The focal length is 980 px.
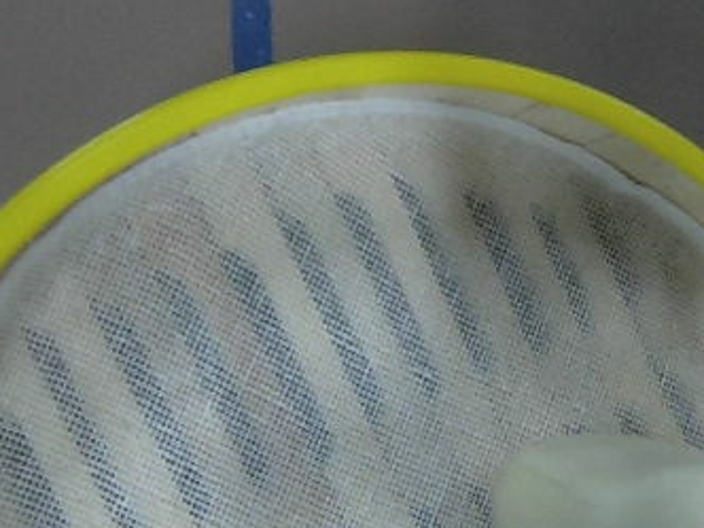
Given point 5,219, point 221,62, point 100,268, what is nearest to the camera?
point 5,219

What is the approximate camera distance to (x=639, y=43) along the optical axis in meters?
0.26

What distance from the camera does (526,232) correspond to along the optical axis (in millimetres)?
237

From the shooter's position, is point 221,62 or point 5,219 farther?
point 221,62

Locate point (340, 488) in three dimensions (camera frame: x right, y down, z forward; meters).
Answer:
(-0.003, 0.052, 0.227)

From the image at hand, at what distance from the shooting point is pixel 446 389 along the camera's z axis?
0.764ft

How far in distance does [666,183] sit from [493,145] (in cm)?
4.3

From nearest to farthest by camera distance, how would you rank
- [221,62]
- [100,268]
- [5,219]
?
[5,219] < [100,268] < [221,62]

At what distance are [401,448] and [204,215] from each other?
0.07 meters

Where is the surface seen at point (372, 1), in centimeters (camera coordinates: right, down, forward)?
(0.5, -6.6, 24.9)

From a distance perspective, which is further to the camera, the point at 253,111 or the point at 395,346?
the point at 395,346

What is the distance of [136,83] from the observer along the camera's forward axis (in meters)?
0.24

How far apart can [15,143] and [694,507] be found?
0.560ft

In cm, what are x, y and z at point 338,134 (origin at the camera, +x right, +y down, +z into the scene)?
(-0.3, -3.0, 22.6)

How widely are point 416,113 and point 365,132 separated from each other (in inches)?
0.51

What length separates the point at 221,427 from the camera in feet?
0.73

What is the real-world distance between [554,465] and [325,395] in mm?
56

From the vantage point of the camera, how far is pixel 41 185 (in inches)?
7.63

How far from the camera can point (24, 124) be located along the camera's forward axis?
0.761ft

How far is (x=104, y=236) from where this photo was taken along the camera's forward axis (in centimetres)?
21.9

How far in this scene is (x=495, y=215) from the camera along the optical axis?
23.5cm

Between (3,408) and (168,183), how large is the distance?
2.28 inches

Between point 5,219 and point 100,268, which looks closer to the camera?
point 5,219
